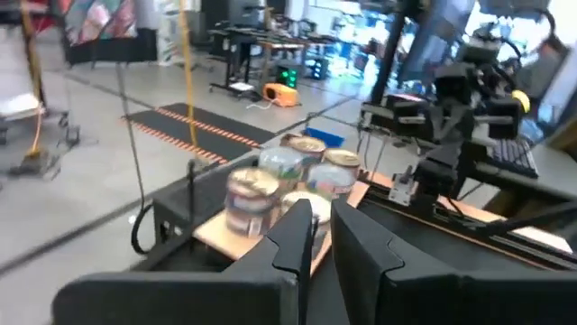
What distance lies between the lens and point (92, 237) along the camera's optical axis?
1.546 meters

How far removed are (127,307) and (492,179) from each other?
114.4cm

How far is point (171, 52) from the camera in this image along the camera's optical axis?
18.067 feet

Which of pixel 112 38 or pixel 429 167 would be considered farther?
pixel 112 38

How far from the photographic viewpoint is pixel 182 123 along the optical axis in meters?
3.169

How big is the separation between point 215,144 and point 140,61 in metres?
3.453

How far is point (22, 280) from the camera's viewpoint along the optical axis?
126.9 centimetres

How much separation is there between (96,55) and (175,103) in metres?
2.023

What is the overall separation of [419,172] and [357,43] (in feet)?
15.821

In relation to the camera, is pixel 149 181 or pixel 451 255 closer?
pixel 451 255

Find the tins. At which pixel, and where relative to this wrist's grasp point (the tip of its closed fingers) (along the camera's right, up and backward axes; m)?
[255, 200], offset (-0.065, -0.037, -0.352)

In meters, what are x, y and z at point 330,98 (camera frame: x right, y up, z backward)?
(0.685, 1.147, -5.062)

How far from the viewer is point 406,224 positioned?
0.683m

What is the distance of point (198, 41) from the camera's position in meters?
4.994

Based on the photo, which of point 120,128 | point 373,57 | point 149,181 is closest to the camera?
point 149,181

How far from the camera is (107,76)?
4248 mm

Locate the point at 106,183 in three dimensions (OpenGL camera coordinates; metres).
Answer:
(-1.266, -0.127, -1.997)

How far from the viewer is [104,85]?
12.584 ft
